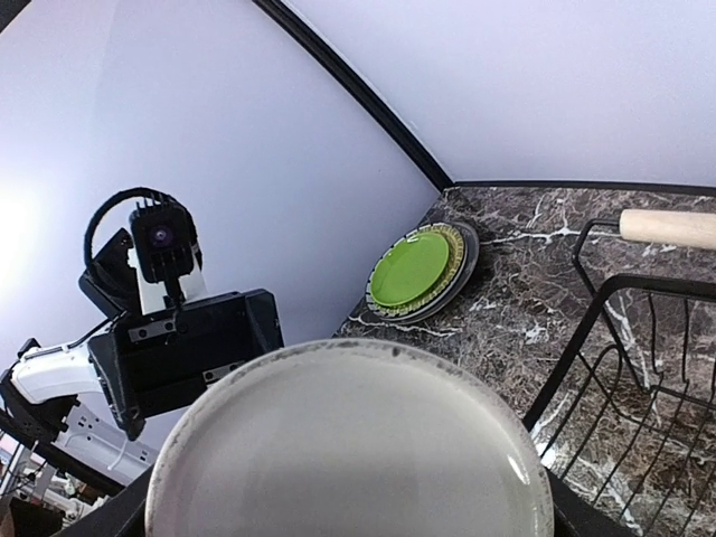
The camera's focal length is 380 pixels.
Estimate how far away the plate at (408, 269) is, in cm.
61.7
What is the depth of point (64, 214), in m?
0.559
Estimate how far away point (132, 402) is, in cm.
19.0
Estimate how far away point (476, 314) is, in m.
0.508
